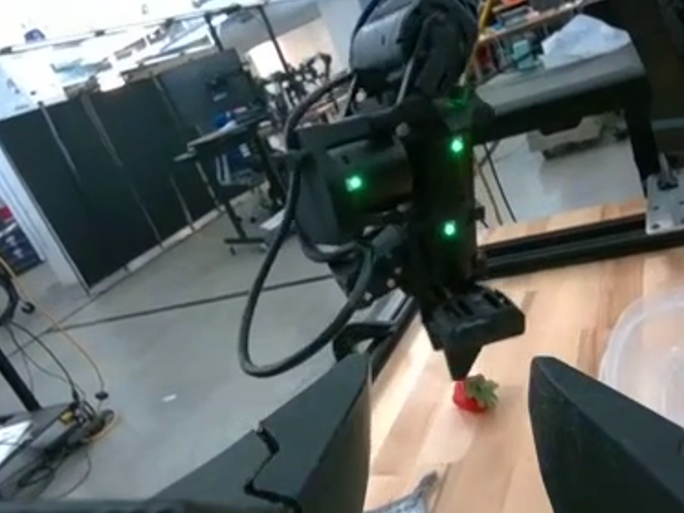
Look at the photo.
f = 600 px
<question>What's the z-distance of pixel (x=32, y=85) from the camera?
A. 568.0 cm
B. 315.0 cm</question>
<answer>A</answer>
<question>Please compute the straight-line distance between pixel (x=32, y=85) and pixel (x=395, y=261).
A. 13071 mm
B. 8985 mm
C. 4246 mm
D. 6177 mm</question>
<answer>D</answer>
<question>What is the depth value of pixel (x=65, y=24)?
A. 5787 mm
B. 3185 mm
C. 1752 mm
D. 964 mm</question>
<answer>A</answer>
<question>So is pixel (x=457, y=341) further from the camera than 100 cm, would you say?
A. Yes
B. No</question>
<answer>B</answer>
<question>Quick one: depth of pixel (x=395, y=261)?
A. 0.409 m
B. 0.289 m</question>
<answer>A</answer>
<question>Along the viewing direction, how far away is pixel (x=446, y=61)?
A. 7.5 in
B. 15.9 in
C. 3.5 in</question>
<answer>B</answer>
